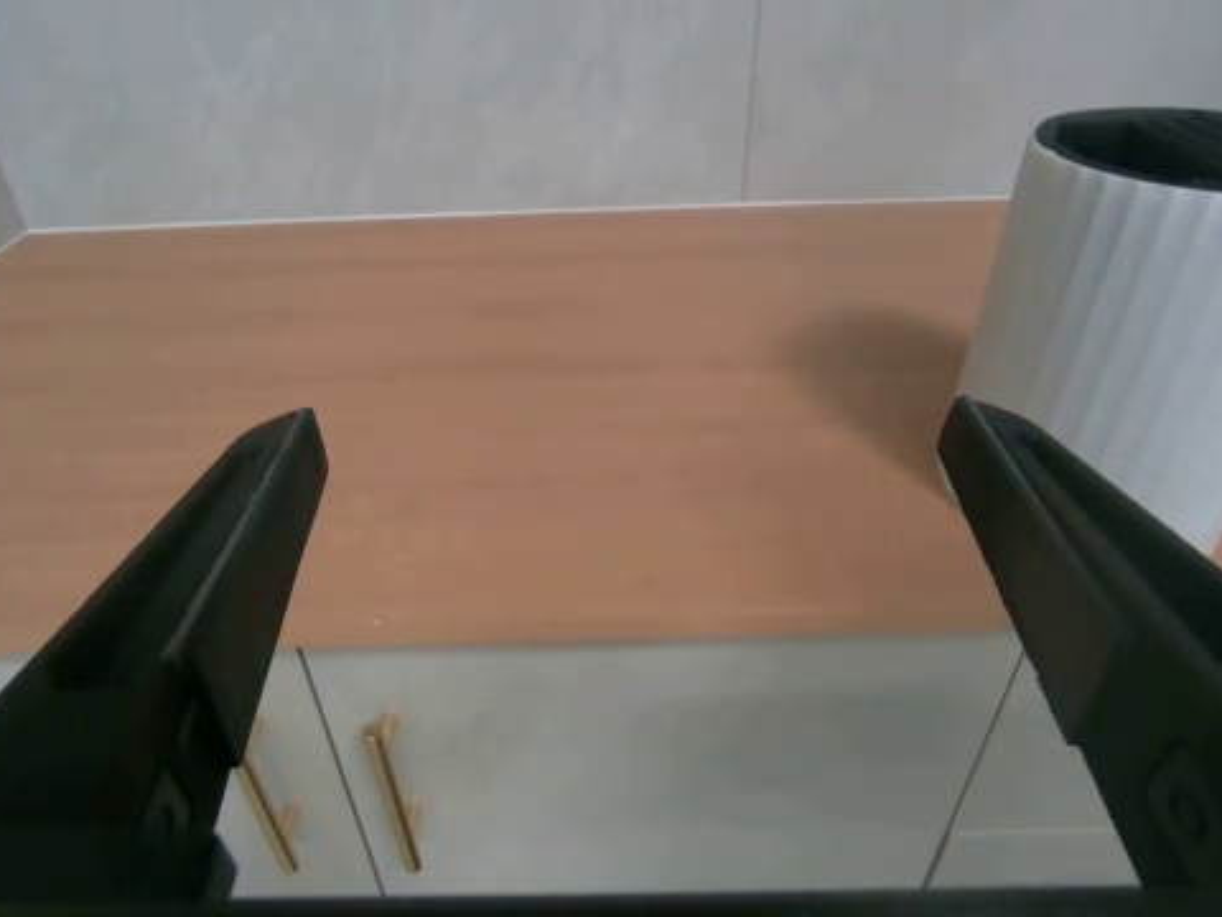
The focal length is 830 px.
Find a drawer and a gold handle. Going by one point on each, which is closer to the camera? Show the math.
Drawer: at (716, 765), depth ≈ 51.7 cm
Gold handle: at (383, 729), depth ≈ 46.9 cm
Depths: 46.9 < 51.7
Answer: gold handle
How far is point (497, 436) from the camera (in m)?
0.562
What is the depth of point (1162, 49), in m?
0.842
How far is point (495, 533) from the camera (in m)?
0.480
